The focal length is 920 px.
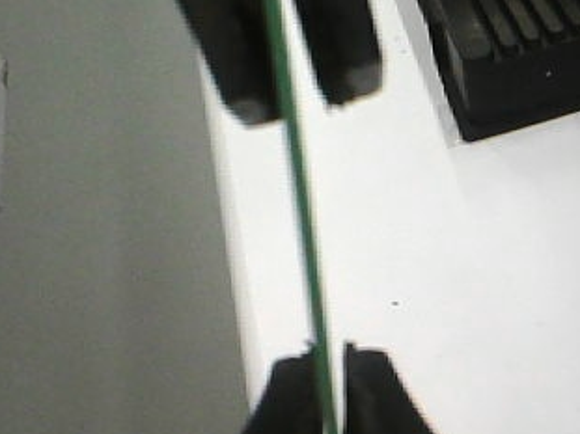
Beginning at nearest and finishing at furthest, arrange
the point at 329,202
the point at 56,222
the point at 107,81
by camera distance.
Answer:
the point at 329,202 < the point at 56,222 < the point at 107,81

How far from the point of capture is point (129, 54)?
1.633 metres

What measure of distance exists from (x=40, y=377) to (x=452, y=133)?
1.018 meters

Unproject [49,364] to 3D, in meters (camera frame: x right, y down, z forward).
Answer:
(-0.331, 0.202, 1.291)

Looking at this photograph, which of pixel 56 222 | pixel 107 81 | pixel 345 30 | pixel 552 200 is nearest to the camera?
pixel 345 30

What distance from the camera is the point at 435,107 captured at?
0.396 metres

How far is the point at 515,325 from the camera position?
12.79 inches

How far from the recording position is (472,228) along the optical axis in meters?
0.354

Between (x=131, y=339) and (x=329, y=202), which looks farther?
(x=131, y=339)

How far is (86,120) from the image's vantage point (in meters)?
1.561

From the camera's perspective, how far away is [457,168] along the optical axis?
0.373 m

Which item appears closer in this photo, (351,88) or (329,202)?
(351,88)

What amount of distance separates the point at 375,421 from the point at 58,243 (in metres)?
1.371

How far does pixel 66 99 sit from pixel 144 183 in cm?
27.4

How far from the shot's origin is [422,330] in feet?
1.093

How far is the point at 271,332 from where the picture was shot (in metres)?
0.350

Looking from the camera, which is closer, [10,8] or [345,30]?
[345,30]

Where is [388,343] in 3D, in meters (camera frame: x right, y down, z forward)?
(0.036, 0.046, 0.334)

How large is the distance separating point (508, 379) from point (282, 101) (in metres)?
0.235

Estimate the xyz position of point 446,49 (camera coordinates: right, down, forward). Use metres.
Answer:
(0.068, -0.072, 0.392)

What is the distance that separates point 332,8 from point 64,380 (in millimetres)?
1235

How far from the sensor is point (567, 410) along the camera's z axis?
0.990 feet

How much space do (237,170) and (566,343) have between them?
16.1 centimetres
